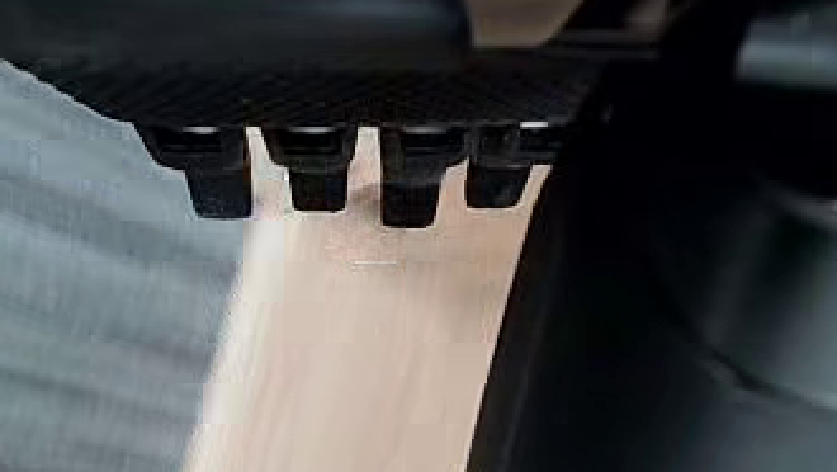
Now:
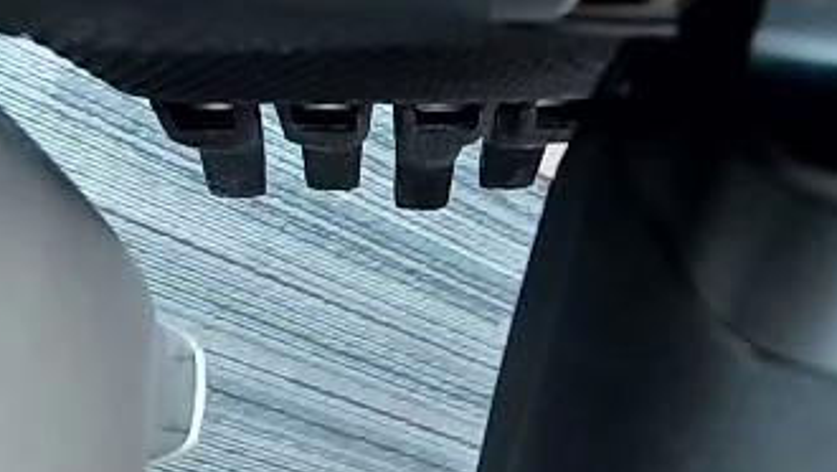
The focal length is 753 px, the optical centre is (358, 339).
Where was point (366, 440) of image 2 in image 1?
[6, 388]
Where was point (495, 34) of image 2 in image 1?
on the gripper
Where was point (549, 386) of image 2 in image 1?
on the gripper
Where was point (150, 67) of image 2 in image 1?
on the gripper
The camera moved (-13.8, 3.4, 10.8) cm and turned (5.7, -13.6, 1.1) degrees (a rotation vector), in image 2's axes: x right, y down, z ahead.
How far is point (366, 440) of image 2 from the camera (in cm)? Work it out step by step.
Same point in image 1: (6, 388)
Lens distortion: small
Without the rotation = (6, 388) rotated by (-5.7, 13.6, -1.1) degrees = (204, 462)
Parallax in x = 204 - 366 = -162 px
Pixels from centre = 204 - 358 = -154 px
Depth = (focal length * move right - pixels from centre * move ahead) / parallax = (753 * (-13.8) - (-154) * 10.8) / (-162) = (-10391.4 - (-1663.2)) / (-162) = -8728.2 / (-162) = 53.9 cm
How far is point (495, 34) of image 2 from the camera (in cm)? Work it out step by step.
Same point in image 1: it moves with the camera, so can't triangulate
Depth by eye: about 6.0 cm
